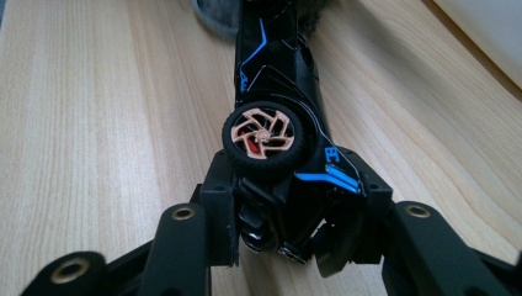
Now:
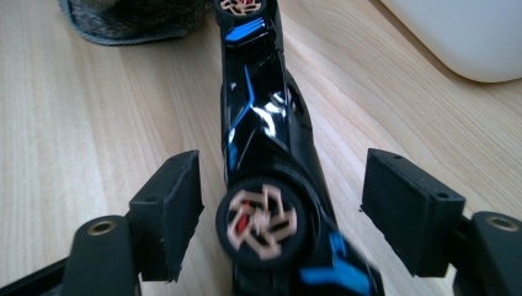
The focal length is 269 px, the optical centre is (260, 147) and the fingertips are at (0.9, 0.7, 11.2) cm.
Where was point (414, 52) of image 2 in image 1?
[481, 70]
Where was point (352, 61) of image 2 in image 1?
[414, 74]
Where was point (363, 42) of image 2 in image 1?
[426, 56]
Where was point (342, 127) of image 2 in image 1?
[403, 144]
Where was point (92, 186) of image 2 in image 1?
[147, 180]
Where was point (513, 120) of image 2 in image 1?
out of view
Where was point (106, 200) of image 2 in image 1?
[160, 196]
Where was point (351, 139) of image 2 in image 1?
[412, 158]
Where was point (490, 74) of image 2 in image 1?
out of view
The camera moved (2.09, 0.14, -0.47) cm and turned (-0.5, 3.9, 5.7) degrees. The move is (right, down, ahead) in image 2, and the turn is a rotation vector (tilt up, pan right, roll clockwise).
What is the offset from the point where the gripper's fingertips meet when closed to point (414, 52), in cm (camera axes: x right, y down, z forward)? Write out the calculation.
Same point in image 1: (481, 70)
Lens distortion: small
With the camera's turn undone = (481, 70) rotated by (0.5, -3.9, -5.7) degrees = (444, 52)
Parallax in x = 444 - 414 = 30 px
Pixels from centre = 444 - 260 = 184 px
Depth = (focal length × move right - pixels from centre × move ahead) / parallax = (269 × 2.09 - 184 × (-0.47)) / 30 = (562.21 - (-86.48)) / 30 = 648.69 / 30 = 21.6 cm
Right of the camera ≈ 12.5 cm
Down from the camera ≈ -7.7 cm
From the fingertips = (right, down, depth) - fingertips = (12.5, -7.7, 21.6) - (0.9, 0.7, 11.2) = (11.6, -8.4, 10.4) cm
Between the fingers? no
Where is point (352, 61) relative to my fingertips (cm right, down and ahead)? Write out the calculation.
Same point in image 1: (414, 74)
Lens distortion: small
With the camera's turn undone = (414, 74) rotated by (0.5, -3.9, -5.7) degrees = (383, 60)
Parallax in x = 383 - 352 = 31 px
Pixels from centre = 383 - 260 = 123 px
Depth = (focal length × move right - pixels from centre × move ahead) / parallax = (269 × 2.09 - 123 × (-0.47)) / 31 = (562.21 - (-57.81)) / 31 = 620.02 / 31 = 20.0 cm
Right of the camera = (x - centre x) × depth / focal length = (352 - 260) × 20.0 / 269 = 6.8 cm
Down from the camera = (y - centre y) × depth / focal length = (61 - 147) × 20.0 / 269 = -6.4 cm
From the fingertips = (right, down, depth) - fingertips = (6.8, -6.4, 20.0) - (0.9, 0.7, 11.2) = (5.9, -7.1, 8.8) cm
Between the fingers? no
